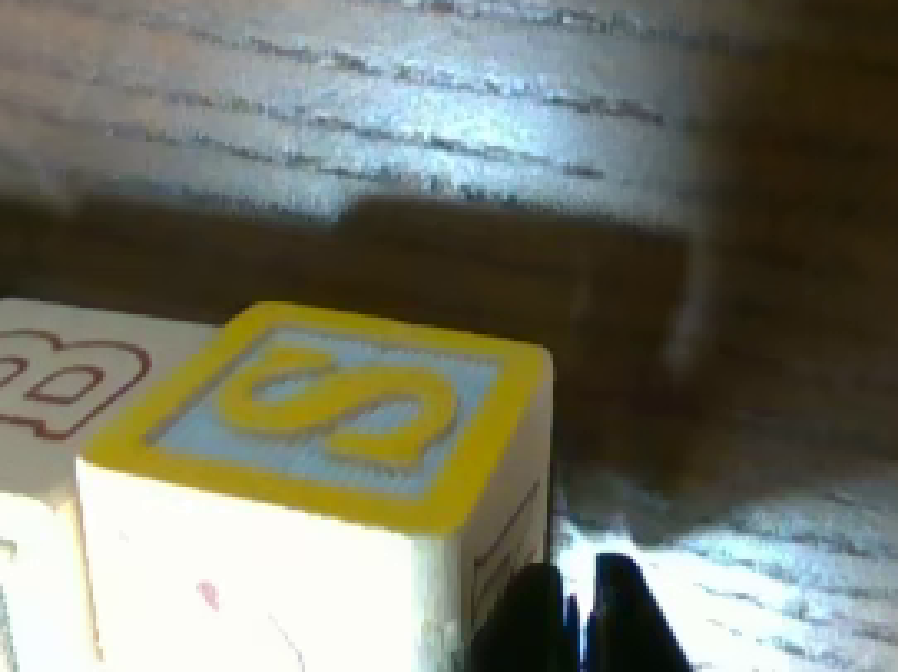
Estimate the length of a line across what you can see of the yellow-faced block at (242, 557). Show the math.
Physical size ≈ 3.0 cm
Endpoints: (86, 530), (491, 600)
Size in pixels = √((491 − 86)² + (600 − 530)²) = 411 px
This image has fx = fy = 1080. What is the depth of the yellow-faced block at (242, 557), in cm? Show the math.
Depth = focal length × physical size / size in pixels = 1080 × 3.0 / 411 = 7.9 cm
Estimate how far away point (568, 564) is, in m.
0.106
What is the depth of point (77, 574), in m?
0.082
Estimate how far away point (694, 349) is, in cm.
9.5
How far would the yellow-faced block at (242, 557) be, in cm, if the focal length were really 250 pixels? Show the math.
Depth = focal length × physical size / size in pixels = 250 × 3.0 / 411 = 1.8 cm
